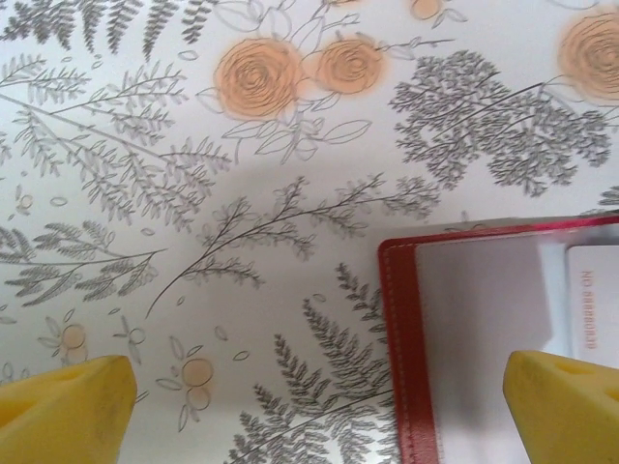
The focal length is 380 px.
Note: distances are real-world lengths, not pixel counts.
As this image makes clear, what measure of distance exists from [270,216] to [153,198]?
0.054 m

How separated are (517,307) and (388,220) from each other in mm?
58

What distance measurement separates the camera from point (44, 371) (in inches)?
6.15

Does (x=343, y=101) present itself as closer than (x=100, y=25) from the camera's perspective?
Yes

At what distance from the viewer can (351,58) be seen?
0.541ft

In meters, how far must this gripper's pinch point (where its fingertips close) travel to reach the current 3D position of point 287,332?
0.058

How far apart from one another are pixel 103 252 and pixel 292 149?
95 millimetres

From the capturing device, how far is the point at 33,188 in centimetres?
17.4

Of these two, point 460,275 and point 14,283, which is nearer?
point 460,275

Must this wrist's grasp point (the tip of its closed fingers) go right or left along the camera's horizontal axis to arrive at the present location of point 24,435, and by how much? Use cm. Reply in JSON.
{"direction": "left", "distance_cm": 5.2}

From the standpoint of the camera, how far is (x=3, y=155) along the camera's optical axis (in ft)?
0.587

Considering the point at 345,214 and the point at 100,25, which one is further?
the point at 100,25

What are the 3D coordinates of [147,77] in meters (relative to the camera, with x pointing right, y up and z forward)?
(-0.078, 0.073, 0.176)

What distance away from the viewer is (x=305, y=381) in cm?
14.6

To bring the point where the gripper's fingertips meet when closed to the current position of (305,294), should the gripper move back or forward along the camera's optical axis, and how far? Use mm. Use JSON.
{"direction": "forward", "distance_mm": 58}

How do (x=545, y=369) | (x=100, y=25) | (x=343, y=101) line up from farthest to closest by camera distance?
(x=100, y=25), (x=343, y=101), (x=545, y=369)

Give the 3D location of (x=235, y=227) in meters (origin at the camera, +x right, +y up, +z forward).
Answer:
(-0.033, 0.002, 0.159)

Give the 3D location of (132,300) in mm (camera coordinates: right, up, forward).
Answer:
(-77, -29, 160)

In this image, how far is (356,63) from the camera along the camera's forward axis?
16.4 centimetres

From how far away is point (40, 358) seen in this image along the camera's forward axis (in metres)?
0.161

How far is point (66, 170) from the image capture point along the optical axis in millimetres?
173

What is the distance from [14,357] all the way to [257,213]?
0.123 m

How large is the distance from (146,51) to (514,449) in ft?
0.747

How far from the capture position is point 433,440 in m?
0.137

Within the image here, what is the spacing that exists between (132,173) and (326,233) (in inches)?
3.62

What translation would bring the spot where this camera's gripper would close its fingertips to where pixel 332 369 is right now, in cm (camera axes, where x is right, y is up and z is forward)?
(0.6, -1.9, 5.2)

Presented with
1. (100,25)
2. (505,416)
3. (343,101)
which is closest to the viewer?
(505,416)
